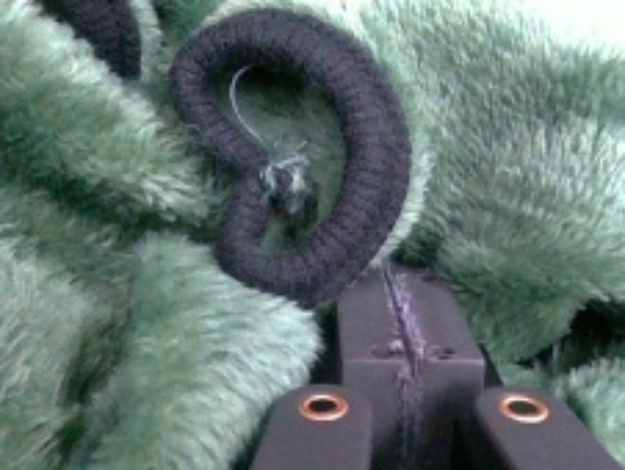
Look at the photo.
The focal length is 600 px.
Not the length, the width: how wide is the curled black cuff seen at (277, 40)?
(A) 1.1 in
(B) 2.2 in
Answer: A
distance camera the green plush garment seen at (15, 358)
(A) 3.3 in
(B) 0.8 in
(C) 1.6 in
(D) 6.7 in
Answer: A
So how long's the curled black cuff seen at (277, 40)?
(A) 3.0 in
(B) 1.0 in
(C) 1.7 in
(D) 0.6 in
Answer: C
dist the curled black cuff seen at (277, 40) to the green plush garment seen at (15, 358)?
(A) 2.3 in
(B) 1.6 in
Answer: A
